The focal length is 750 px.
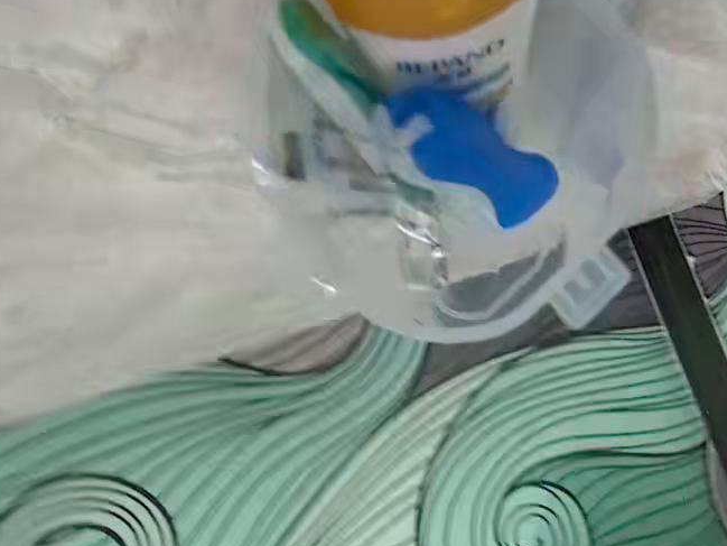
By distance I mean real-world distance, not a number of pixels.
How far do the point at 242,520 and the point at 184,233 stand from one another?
270 millimetres

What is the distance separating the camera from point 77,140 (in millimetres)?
222

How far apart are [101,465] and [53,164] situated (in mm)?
315

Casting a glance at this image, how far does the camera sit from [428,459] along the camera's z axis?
56.1 centimetres

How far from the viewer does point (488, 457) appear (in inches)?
22.61

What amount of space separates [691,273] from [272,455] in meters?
0.382

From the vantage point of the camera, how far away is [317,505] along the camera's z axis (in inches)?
20.86

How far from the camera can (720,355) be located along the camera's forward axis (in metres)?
0.613

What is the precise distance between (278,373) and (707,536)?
392 millimetres

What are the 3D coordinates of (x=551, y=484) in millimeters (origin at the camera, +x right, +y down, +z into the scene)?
(155, 161, 584)

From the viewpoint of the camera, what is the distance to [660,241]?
63.6 cm

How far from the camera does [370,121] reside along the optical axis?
142 mm

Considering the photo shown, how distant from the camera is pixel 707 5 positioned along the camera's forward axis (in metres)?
0.256

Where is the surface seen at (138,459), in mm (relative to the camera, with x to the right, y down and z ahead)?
(-139, 114, 507)

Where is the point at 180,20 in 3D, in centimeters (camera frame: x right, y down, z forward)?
(-3.9, -5.3, 18.7)

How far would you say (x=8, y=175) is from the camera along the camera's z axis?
0.746ft
